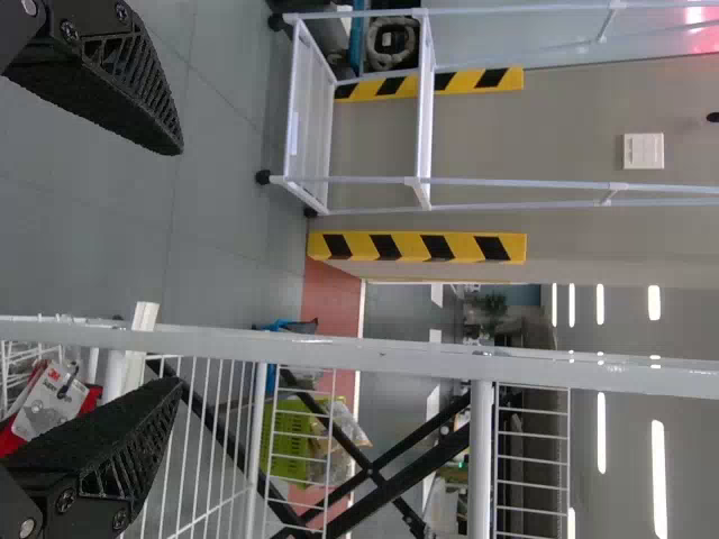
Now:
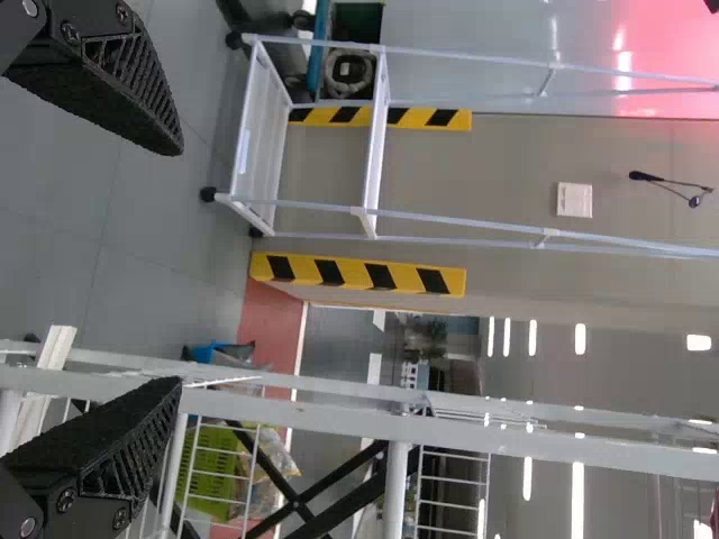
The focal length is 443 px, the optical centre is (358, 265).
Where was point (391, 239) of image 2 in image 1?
[446, 209]
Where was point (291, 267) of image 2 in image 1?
[348, 245]
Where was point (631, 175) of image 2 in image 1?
[710, 118]
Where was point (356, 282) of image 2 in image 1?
[413, 255]
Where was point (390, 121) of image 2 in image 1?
[437, 88]
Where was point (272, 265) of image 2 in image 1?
[329, 244]
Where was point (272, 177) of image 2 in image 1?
[322, 156]
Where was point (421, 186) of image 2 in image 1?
[474, 152]
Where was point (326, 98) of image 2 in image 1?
[370, 71]
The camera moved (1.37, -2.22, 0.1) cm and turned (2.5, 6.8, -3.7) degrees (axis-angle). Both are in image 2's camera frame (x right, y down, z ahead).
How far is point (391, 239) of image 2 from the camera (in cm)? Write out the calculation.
In image 1: (446, 209)
Lens distortion: small
With the camera's turn undone = (446, 209) rotated by (-2.5, -6.8, 3.7) degrees = (395, 233)
Shift in y = 233 - 239 = -6 px, too small to triangulate
Depth by eye ≈ 150.2 cm
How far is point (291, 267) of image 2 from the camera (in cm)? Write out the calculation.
In image 1: (348, 245)
Lens distortion: small
With the camera's turn undone = (348, 245) rotated by (-2.5, -6.8, 3.7) degrees = (296, 262)
Shift in x = 296 - 291 = 5 px, too small to triangulate
Depth by eye ≈ 159.9 cm
